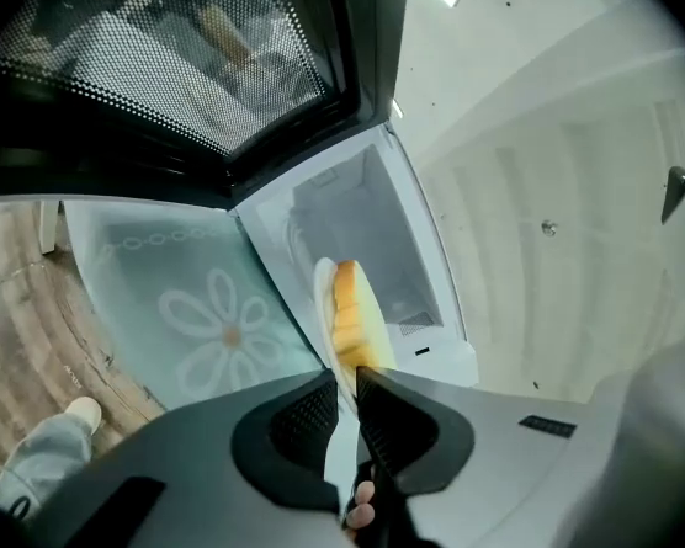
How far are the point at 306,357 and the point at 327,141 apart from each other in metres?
0.300

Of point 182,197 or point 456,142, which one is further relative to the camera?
point 456,142

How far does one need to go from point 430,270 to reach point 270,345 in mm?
233

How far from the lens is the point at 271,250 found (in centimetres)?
26.1

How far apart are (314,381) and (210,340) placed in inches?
5.06

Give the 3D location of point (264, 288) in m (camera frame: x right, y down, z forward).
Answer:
(-0.116, 0.021, 0.264)

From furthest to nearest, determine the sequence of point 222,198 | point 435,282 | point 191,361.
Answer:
point 435,282, point 222,198, point 191,361

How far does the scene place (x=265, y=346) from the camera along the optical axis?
21.4cm

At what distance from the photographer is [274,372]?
20.5cm

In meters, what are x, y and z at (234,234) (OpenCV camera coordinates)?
(-0.155, -0.058, 0.246)

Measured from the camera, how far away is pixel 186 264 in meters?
0.154

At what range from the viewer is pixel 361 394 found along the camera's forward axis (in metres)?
0.093

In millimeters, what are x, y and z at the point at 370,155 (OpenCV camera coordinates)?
(36, -157, 224)

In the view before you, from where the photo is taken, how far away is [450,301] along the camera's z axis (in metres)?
0.242

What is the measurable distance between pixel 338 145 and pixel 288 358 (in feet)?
0.956

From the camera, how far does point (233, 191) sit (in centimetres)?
19.0

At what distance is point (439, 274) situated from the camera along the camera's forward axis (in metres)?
0.234

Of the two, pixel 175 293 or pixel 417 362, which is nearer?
pixel 175 293

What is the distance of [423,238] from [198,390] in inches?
11.18

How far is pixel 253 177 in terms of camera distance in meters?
0.184

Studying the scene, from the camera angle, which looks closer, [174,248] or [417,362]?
[174,248]

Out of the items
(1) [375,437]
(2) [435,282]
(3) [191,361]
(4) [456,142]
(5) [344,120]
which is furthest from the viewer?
(4) [456,142]

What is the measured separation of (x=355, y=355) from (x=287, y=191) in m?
0.230
